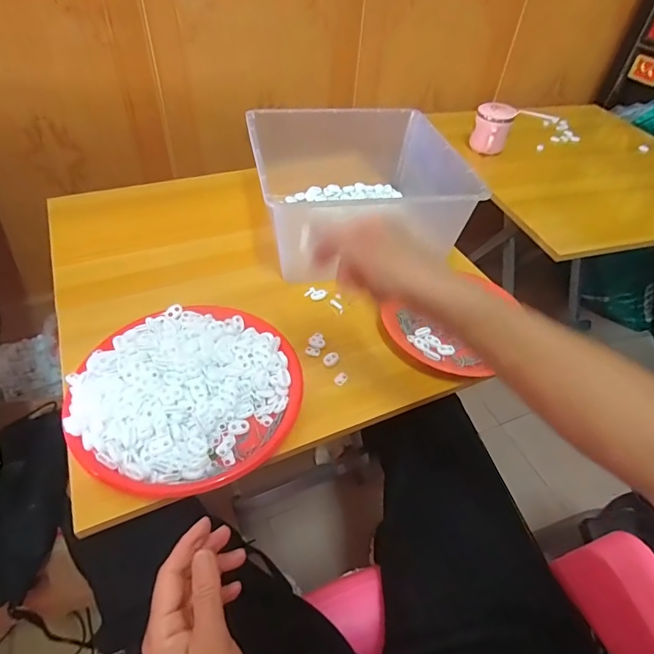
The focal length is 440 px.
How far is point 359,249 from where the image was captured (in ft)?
1.195

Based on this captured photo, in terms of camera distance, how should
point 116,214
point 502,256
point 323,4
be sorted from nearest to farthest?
point 116,214 → point 323,4 → point 502,256

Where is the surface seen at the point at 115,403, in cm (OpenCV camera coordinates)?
(-20.8, 7.5, 43.1)

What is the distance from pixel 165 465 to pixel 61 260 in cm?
38.4

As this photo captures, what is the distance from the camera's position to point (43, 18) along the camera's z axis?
705mm

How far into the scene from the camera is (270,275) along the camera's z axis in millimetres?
650

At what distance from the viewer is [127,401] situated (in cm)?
43.2

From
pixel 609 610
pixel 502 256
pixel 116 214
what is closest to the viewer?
pixel 609 610

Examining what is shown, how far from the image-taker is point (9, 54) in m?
0.716

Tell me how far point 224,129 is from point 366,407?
2.451 ft

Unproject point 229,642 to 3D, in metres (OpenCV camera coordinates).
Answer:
(-0.065, 0.210, 0.292)

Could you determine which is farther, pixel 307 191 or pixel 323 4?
pixel 323 4

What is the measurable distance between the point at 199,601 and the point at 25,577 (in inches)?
17.74

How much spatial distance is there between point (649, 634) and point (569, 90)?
4.292ft

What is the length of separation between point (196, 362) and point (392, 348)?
0.802ft

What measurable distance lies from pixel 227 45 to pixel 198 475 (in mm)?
815

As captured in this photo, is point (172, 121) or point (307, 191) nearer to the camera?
point (307, 191)

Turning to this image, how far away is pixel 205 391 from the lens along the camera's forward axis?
0.469 meters

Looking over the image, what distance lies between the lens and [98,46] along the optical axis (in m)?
0.766

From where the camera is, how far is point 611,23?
110.2 centimetres

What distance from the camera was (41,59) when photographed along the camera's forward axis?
739mm

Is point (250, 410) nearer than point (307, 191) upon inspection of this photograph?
Yes

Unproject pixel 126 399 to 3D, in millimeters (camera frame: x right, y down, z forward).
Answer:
(-198, 72, 434)
